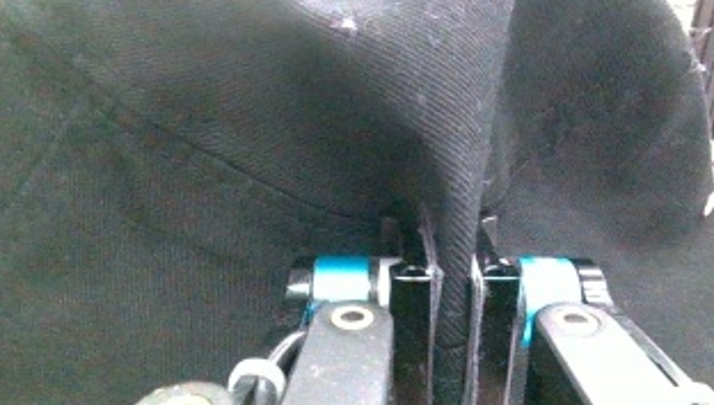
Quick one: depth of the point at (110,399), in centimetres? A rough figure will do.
13

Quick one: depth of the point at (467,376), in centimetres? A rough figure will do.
9

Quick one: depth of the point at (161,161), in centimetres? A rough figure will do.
13

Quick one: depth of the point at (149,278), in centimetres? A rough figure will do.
13

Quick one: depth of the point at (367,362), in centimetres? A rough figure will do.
6

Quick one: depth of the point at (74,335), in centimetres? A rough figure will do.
13

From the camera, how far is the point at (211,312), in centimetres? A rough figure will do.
13

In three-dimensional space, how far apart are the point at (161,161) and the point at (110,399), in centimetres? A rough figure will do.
6

